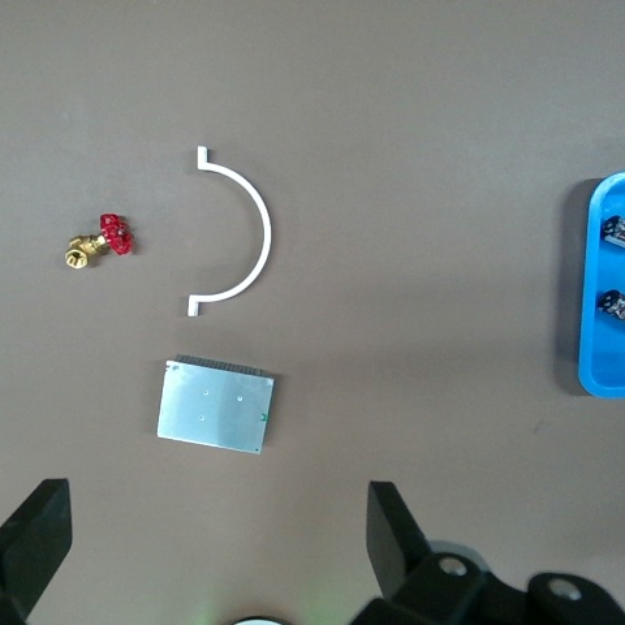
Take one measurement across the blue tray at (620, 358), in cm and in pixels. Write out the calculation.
Physical size ≈ 26.0 cm
Edges: (620, 173), (620, 396)
Size in pixels = 396 - 173 = 223 px
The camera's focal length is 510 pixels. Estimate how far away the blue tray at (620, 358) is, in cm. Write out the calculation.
Depth = focal length * physical size / size in pixels = 510 * 26.0 / 223 = 59.5 cm
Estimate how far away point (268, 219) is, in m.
0.608
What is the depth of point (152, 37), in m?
0.577
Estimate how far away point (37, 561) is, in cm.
12.8
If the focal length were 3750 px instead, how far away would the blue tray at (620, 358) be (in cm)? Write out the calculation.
Depth = focal length * physical size / size in pixels = 3750 * 26.0 / 223 = 437.2 cm
